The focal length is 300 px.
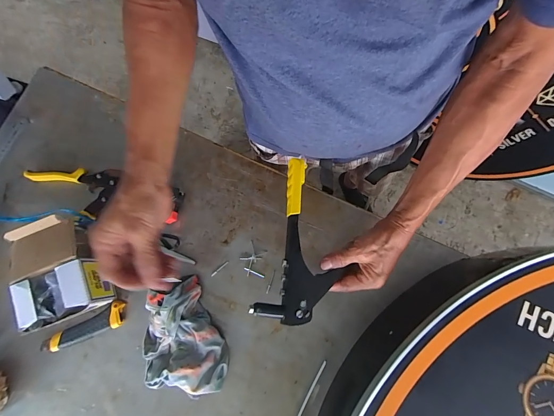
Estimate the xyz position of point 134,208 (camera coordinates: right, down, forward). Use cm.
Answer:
(-15.6, 0.0, 33.1)

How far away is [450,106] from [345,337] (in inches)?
15.47

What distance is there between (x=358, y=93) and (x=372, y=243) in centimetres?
19.4

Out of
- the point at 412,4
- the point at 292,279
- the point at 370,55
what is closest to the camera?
the point at 412,4

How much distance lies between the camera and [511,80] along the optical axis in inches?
12.56

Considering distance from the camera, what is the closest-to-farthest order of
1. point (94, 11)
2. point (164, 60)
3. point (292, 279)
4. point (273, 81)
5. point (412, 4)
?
point (412, 4)
point (273, 81)
point (164, 60)
point (292, 279)
point (94, 11)

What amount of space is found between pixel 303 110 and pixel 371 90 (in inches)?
2.86

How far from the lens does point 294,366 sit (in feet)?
1.71

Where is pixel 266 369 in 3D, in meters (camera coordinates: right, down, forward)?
(-0.019, 0.278, 0.520)

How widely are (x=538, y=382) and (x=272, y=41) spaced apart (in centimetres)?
48.8

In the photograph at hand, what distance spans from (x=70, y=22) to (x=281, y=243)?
1845 millimetres

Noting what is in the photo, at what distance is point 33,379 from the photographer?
527 millimetres

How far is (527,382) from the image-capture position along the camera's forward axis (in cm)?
36.6

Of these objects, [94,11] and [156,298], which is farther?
[94,11]

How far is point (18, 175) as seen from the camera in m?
0.59

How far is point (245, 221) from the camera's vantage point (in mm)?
564

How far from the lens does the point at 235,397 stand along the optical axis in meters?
0.51

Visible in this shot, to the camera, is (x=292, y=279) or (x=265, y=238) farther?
(x=265, y=238)

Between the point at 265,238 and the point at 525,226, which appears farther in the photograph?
the point at 525,226

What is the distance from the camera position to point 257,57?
0.28m

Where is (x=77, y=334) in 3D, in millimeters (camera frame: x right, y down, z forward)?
(-342, 217, 521)

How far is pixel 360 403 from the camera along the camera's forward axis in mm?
377

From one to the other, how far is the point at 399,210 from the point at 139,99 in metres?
0.36
